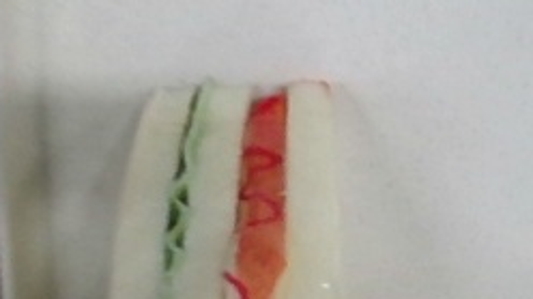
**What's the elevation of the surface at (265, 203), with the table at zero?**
50 mm

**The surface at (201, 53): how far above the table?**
0 mm

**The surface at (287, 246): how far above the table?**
58 mm

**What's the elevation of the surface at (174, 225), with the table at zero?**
56 mm

